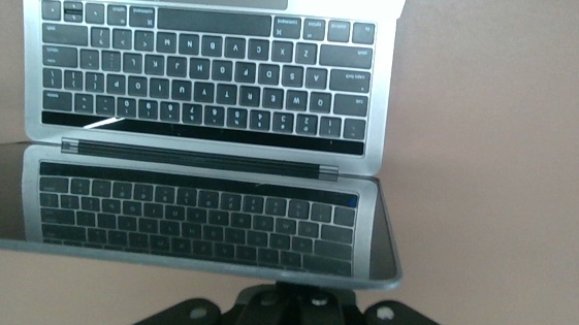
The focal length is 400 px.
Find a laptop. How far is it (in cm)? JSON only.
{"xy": [210, 27], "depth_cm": 31.2}
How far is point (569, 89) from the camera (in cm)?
30.4
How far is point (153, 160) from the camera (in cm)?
32.8
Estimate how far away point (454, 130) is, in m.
0.315
